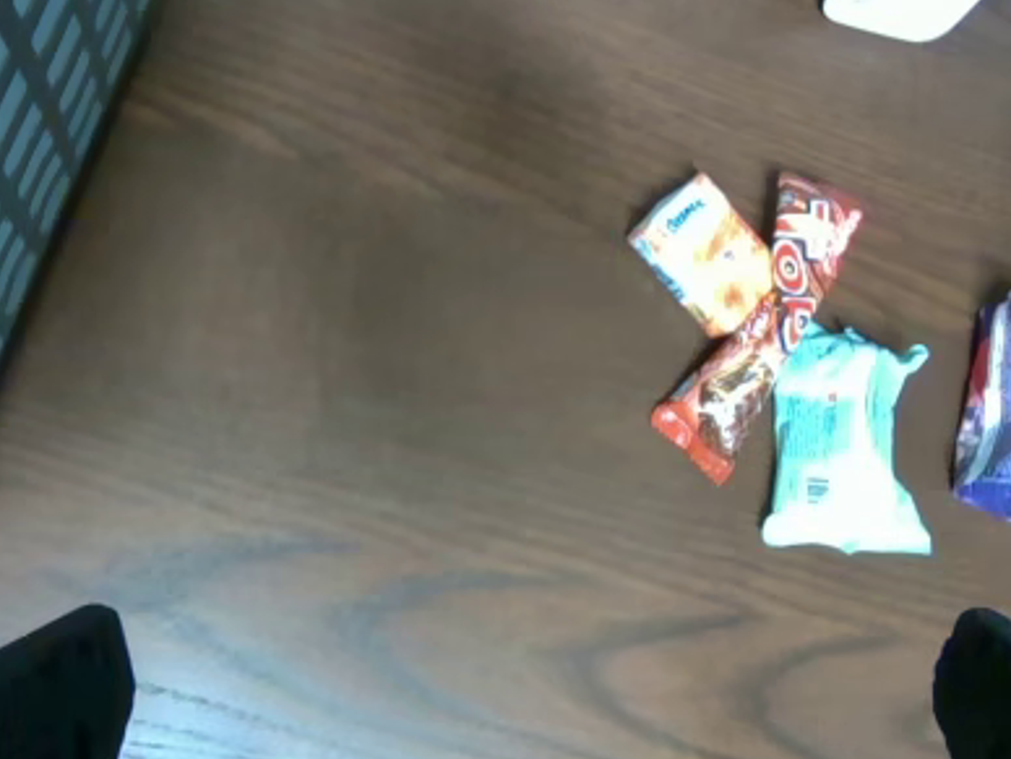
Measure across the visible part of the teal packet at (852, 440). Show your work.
Actual size: about 11.2 cm
Edge pixels: (844, 551), (860, 338)
Size in pixels = sqrt((860 - 844)^2 + (551 - 338)^2) = 214 px
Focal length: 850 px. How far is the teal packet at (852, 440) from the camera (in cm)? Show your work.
Depth = focal length * actual size / size in pixels = 850 * 11.2 / 214 = 44.5 cm
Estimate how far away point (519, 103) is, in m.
0.463
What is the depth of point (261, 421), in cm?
40.2
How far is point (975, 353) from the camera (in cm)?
50.3
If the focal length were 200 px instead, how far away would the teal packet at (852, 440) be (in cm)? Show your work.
Depth = focal length * actual size / size in pixels = 200 * 11.2 / 214 = 10.5 cm
